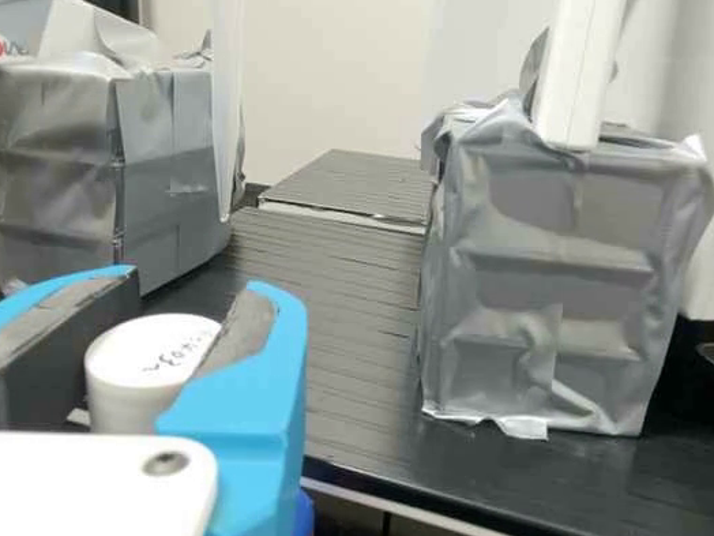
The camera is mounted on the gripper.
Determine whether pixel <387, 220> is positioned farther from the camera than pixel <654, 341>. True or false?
True
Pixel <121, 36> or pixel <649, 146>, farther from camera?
Pixel <121, 36>
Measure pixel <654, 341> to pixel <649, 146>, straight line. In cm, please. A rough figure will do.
About 7 cm
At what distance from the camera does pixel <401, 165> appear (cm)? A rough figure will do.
About 65 cm
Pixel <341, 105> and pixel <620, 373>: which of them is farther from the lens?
Pixel <341, 105>
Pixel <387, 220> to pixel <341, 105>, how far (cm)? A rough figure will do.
About 58 cm
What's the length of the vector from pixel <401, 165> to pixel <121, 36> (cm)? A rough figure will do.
About 37 cm
